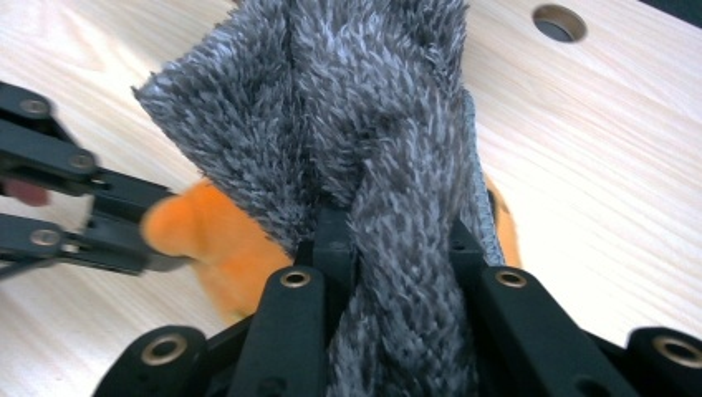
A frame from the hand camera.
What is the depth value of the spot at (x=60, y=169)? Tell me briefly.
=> Somewhere near 0.120 meters.
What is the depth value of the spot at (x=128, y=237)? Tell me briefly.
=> Somewhere near 0.127 meters.
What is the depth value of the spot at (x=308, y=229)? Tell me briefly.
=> Somewhere near 0.094 meters.
